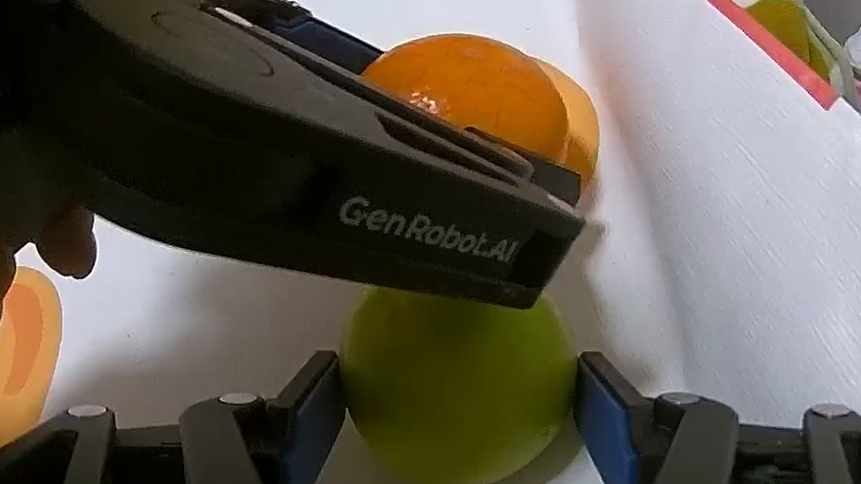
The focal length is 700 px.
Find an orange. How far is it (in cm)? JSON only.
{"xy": [476, 82], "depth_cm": 17.5}
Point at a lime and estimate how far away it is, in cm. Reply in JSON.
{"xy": [460, 392], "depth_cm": 11.9}
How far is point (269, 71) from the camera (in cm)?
8.8
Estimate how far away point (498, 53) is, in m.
0.182
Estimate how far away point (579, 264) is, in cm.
18.8
